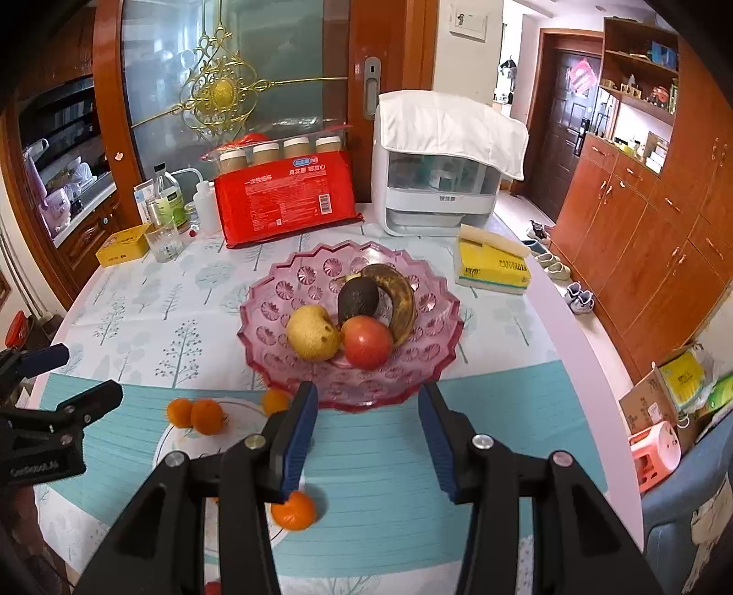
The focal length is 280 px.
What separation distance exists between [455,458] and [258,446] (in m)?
0.058

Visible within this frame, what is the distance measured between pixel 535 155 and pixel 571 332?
10.061 feet

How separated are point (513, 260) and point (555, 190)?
2734 millimetres

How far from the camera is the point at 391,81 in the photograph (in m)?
0.461

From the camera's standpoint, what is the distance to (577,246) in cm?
159.2

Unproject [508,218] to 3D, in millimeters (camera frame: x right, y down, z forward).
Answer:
(1326, -905, 2277)

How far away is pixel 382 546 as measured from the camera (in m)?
0.213

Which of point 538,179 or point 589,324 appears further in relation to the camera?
point 538,179

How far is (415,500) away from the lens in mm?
249

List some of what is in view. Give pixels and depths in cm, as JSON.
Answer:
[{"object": "orange", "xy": [294, 510], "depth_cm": 21.2}, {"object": "brown banana", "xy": [397, 298], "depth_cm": 37.7}, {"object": "pear", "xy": [313, 331], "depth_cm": 31.8}, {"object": "dark avocado", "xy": [358, 300], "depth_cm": 37.5}, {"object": "red package", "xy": [287, 201], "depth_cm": 50.8}, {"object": "apple", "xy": [366, 342], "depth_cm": 31.5}]

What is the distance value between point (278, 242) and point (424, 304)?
341mm

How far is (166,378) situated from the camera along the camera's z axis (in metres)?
0.328

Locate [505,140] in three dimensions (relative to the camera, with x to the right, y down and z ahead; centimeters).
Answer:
(25.8, -32.7, 40.2)

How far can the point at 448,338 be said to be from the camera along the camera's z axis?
323 millimetres

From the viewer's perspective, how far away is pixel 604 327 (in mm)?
1388

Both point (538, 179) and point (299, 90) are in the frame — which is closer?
point (299, 90)

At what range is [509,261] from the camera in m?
0.445
